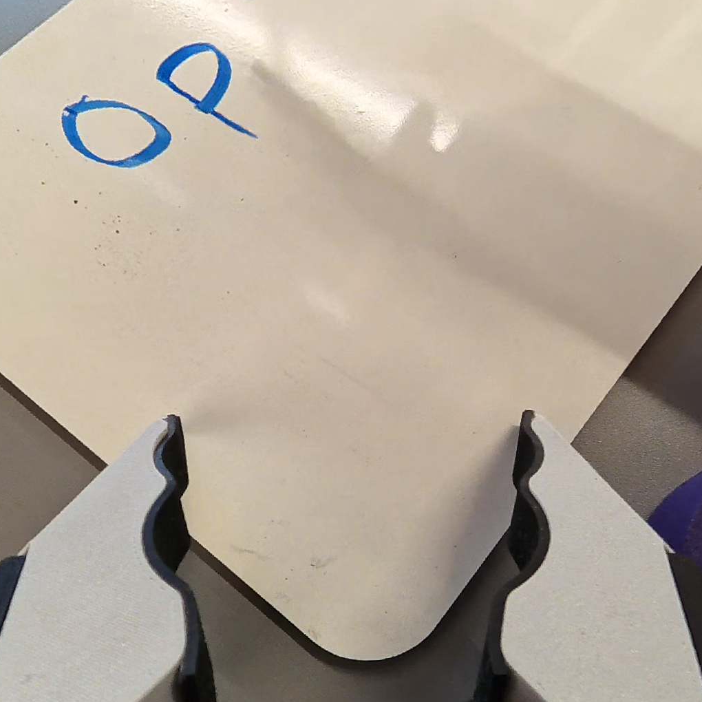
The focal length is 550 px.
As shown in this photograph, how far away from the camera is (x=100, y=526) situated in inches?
3.57

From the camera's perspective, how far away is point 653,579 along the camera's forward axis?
0.255 feet

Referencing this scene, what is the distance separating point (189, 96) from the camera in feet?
0.69

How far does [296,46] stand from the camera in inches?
8.69

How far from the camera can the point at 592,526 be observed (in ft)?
0.29

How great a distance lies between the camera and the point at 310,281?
175 mm

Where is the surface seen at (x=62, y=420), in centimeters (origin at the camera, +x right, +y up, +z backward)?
(-8.1, -2.2, -15.4)

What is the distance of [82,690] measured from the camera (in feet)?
0.20

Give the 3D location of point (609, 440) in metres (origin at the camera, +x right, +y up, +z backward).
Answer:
(0.071, -0.027, -0.151)

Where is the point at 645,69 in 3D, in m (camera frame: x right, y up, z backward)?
(0.100, 0.090, -0.213)

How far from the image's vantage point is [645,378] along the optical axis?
160mm

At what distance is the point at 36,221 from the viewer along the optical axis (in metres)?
0.19
